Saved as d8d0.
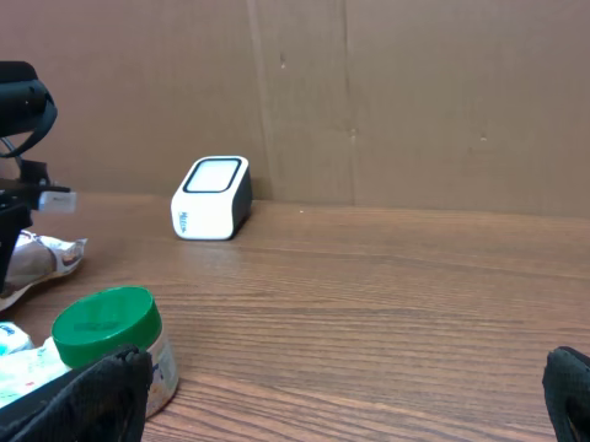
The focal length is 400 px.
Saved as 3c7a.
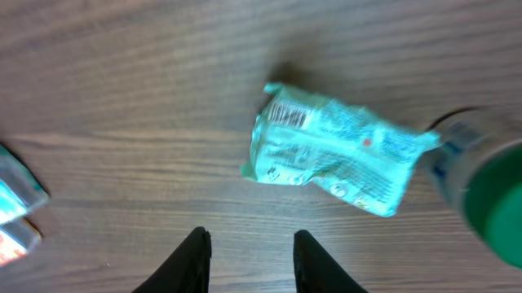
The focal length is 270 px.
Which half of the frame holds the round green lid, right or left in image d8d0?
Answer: left
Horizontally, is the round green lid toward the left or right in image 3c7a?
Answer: right
